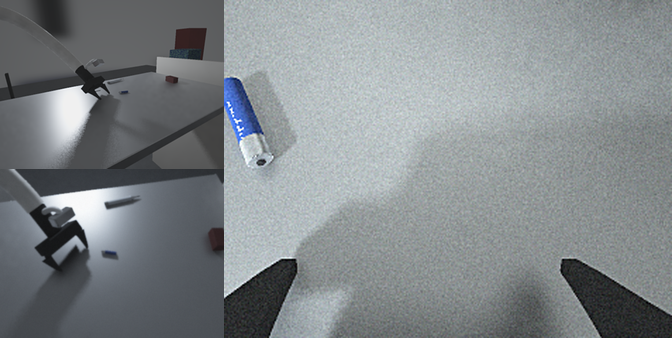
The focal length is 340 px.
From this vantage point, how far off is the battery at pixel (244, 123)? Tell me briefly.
It's about 135 millimeters away.

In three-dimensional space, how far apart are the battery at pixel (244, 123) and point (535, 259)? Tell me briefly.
About 135 millimeters, straight-line.

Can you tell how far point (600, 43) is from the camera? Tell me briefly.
Approximately 230 millimeters.

